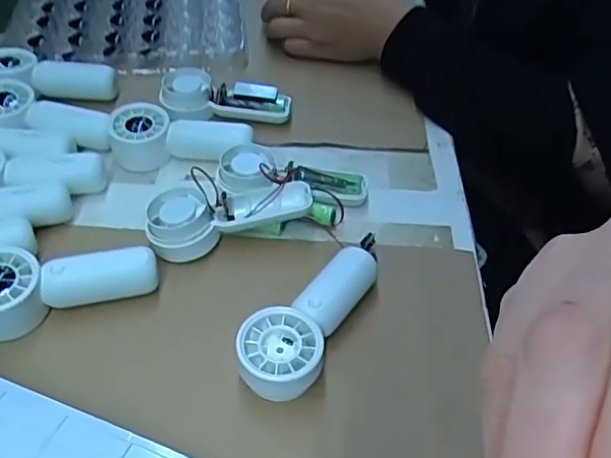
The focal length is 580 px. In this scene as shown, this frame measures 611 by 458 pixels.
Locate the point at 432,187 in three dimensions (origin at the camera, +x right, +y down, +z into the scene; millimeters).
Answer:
(99, -32, 450)

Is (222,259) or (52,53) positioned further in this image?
(52,53)

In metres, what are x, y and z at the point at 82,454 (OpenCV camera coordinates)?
(-0.107, 0.108, 0.277)

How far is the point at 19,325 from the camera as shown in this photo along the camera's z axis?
335 mm

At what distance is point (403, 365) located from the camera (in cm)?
32.2

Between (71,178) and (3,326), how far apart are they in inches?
5.04

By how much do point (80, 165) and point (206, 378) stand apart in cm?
19.4

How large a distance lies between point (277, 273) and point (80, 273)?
0.124m

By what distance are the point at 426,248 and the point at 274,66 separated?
0.260 meters

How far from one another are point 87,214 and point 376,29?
0.985ft

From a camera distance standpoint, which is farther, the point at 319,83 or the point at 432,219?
the point at 319,83

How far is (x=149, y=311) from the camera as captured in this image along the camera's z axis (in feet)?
1.185

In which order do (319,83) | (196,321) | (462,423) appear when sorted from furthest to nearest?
(319,83) → (196,321) → (462,423)

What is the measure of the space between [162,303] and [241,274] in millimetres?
55

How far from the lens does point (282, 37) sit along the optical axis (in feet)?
1.847

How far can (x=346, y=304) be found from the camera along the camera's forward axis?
0.339m

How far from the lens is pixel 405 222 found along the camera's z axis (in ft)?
1.397

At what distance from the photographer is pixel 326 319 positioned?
13.00 inches

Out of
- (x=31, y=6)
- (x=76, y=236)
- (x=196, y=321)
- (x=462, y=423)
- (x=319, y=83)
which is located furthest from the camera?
(x=31, y=6)

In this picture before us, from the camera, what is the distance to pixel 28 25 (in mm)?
586

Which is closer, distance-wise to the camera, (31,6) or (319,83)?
(319,83)

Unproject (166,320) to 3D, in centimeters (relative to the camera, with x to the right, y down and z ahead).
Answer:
(-8.6, 5.6, 35.9)

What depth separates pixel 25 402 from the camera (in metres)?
0.294
